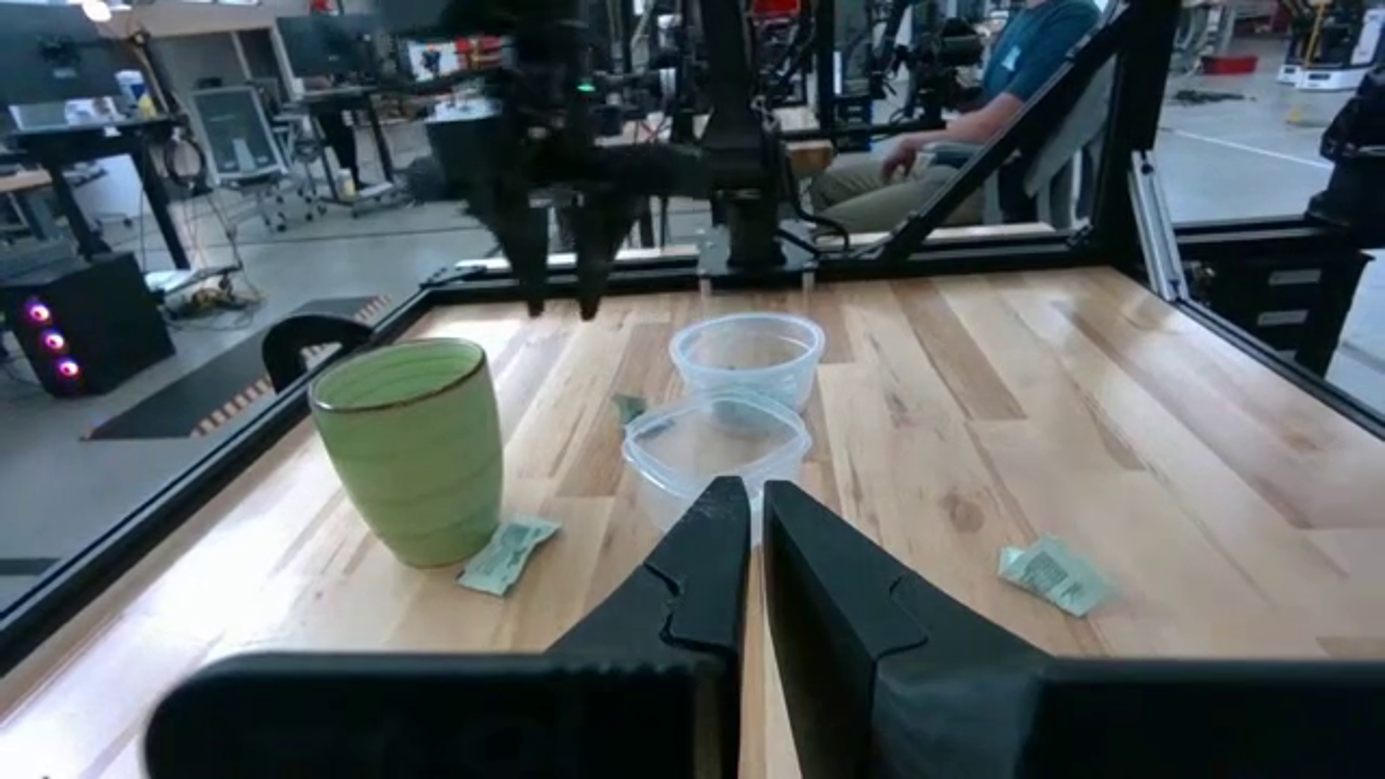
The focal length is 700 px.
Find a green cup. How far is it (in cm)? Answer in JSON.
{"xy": [405, 414], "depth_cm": 33.8}
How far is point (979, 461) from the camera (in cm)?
43.3
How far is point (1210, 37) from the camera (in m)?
4.22
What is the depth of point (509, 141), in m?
0.37
